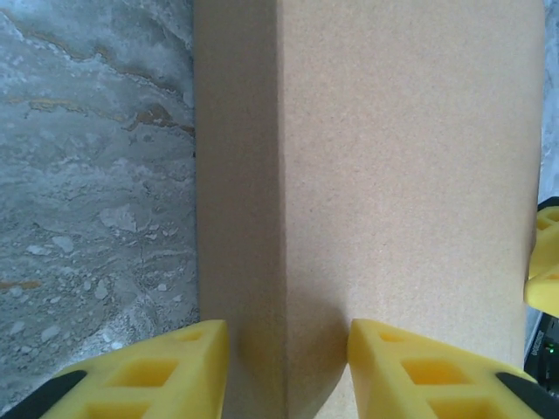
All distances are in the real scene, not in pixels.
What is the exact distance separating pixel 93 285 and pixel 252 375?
5.2 centimetres

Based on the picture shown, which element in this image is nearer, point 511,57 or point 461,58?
point 461,58

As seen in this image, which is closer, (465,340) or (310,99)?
(310,99)

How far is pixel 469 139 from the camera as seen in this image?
14.3cm

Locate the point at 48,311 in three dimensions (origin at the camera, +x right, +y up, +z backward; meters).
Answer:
(-0.063, -0.027, -0.091)

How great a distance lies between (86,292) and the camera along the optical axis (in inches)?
3.80

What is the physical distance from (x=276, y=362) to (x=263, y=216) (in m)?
0.04

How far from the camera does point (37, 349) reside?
89 mm

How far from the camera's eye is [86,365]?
66 mm

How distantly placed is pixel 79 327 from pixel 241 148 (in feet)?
0.22

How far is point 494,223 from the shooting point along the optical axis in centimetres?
16.3

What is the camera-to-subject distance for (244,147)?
0.09 metres

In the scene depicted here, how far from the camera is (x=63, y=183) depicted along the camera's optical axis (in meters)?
0.09

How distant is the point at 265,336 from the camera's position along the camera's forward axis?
86mm

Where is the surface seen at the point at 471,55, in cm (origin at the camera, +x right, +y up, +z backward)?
(7.9, 6.5, -14.2)

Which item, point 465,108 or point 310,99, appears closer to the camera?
point 310,99

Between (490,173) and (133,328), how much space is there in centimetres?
16.1

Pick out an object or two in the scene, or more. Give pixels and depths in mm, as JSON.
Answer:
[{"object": "paper box", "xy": [393, 175], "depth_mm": 109}]
